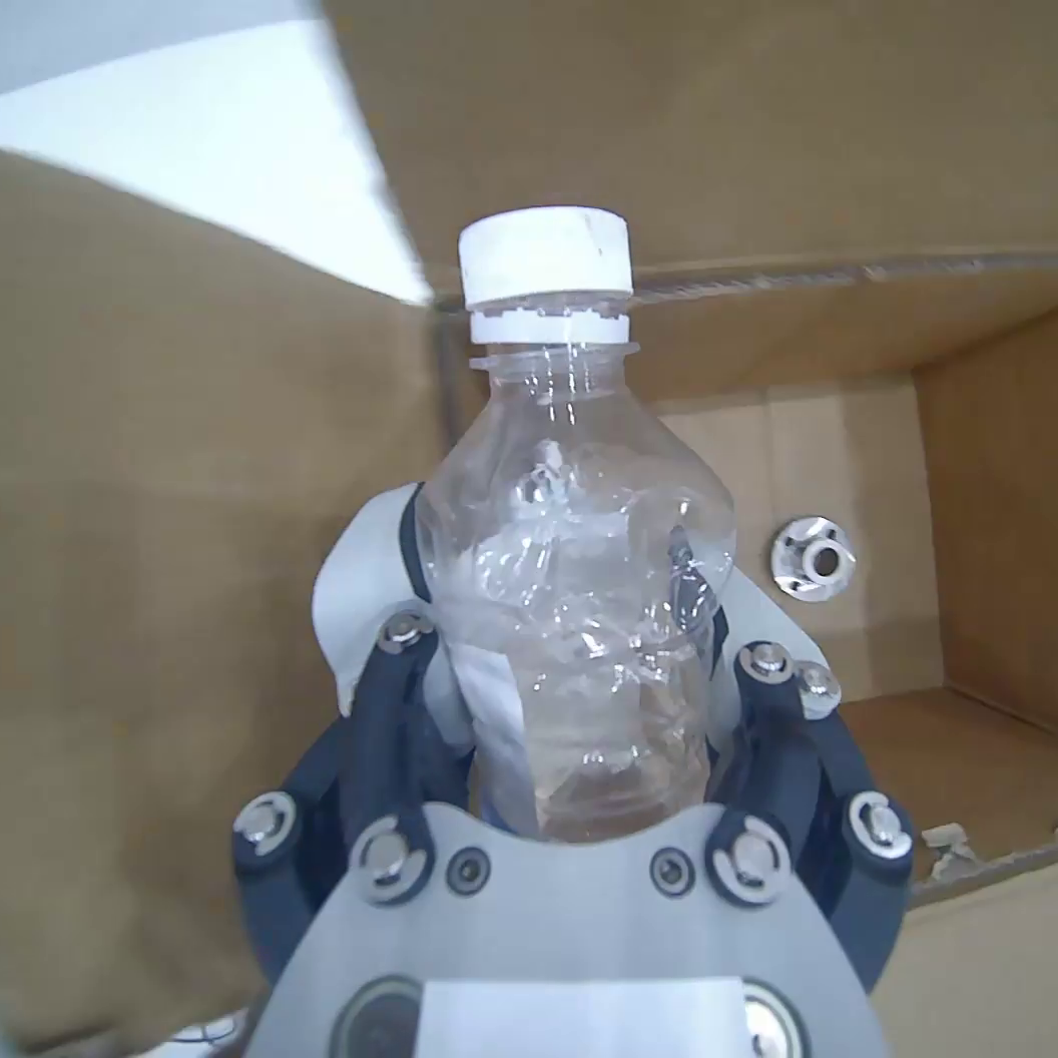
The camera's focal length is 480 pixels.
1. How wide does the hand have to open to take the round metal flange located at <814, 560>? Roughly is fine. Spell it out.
Five centimetres.
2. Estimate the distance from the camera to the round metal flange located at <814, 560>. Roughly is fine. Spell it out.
Thirty-one centimetres.
